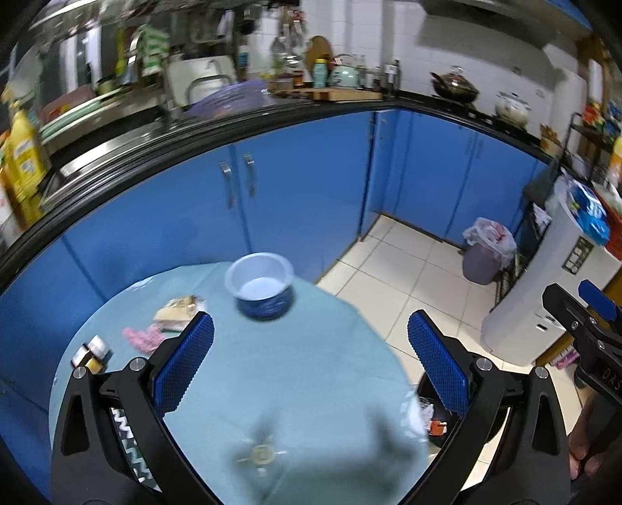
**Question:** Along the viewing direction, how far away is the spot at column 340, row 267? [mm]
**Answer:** 1233 mm

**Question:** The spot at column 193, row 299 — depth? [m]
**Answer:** 0.304 m

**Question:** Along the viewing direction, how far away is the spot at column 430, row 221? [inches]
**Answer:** 54.4 in

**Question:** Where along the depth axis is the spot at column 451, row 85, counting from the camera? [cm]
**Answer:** 97.9 cm

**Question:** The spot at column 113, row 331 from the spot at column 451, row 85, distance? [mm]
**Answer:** 1744 mm

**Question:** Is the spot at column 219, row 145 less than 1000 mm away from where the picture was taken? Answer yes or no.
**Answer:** yes

